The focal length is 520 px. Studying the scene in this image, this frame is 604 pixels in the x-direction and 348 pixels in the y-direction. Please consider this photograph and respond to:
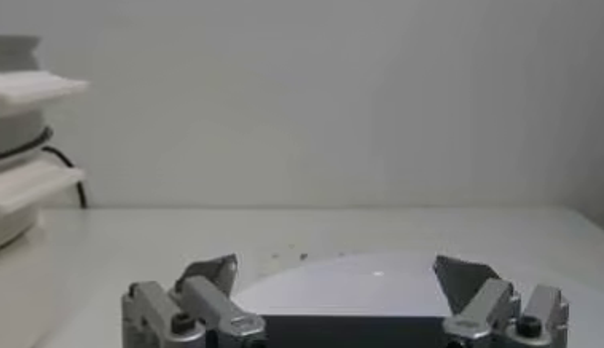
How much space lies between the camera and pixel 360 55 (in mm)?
630

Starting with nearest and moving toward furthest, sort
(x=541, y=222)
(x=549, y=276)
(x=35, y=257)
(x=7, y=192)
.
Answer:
(x=7, y=192) → (x=35, y=257) → (x=549, y=276) → (x=541, y=222)

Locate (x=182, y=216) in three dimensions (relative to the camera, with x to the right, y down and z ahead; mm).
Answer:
(-151, 52, 670)

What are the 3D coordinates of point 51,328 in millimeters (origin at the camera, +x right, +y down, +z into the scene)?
(-196, 120, 419)

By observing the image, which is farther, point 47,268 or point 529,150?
point 529,150

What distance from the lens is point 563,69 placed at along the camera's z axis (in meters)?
0.624

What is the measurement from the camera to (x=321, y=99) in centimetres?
64.7

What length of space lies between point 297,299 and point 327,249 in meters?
0.141

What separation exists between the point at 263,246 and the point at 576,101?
422 millimetres

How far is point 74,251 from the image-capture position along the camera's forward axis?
570 mm

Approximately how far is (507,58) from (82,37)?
52.7cm

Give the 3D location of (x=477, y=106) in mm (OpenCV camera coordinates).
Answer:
(219, -85, 641)

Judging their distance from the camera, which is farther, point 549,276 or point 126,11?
point 126,11

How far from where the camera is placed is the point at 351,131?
2.156ft

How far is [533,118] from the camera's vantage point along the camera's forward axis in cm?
64.3

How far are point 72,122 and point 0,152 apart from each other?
369 millimetres

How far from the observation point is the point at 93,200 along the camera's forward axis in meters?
0.702

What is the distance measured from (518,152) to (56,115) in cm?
59.4

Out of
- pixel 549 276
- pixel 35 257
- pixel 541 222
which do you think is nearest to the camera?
pixel 35 257

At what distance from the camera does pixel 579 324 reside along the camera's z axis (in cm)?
39.4

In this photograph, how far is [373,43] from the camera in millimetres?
625

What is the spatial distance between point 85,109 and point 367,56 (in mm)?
365

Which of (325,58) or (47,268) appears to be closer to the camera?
(47,268)
